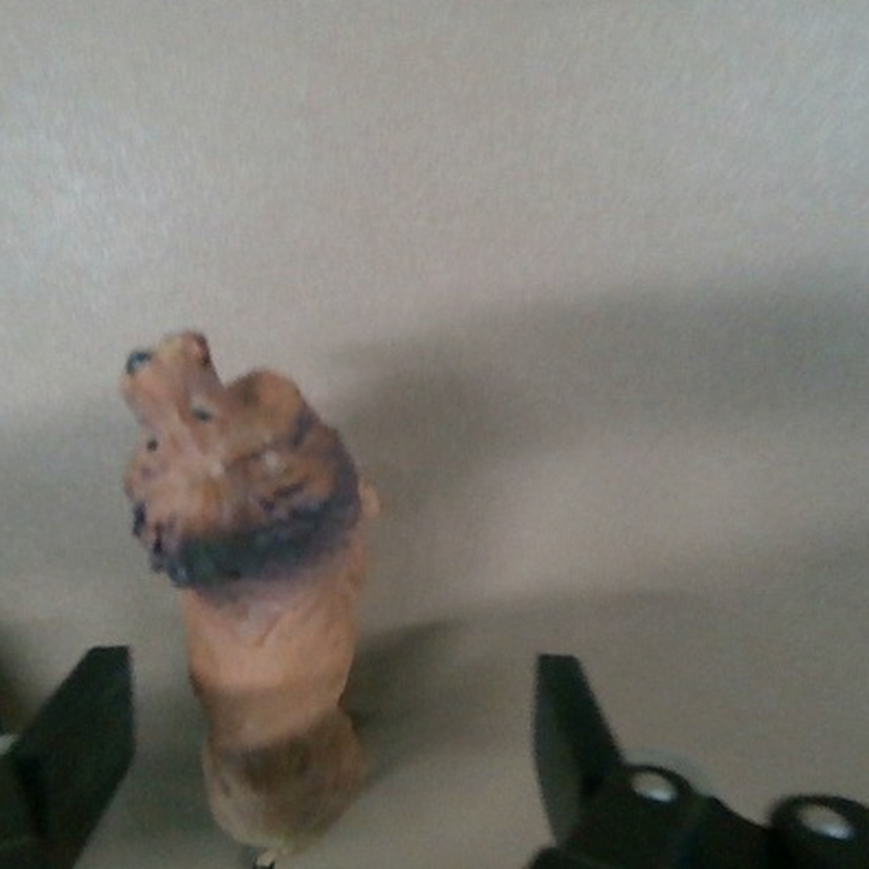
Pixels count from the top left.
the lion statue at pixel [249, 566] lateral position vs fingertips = left: 0.009 m
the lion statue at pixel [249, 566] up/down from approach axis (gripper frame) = up: 0.042 m
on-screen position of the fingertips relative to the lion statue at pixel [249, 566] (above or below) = below
